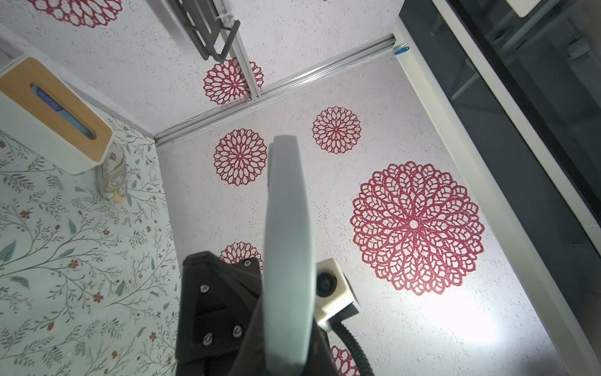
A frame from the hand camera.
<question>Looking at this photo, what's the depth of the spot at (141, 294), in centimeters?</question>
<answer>Approximately 50.6 cm.</answer>
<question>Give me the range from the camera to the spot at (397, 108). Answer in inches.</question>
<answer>It's roughly 28.9 in from the lens.</answer>
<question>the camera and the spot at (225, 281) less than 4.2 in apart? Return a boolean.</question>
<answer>false</answer>
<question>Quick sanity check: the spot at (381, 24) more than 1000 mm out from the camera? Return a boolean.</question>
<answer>false</answer>
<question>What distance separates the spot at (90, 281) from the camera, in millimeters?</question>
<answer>About 407 mm.</answer>
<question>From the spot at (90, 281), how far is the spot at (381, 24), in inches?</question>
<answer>Roughly 40.5 in.</answer>
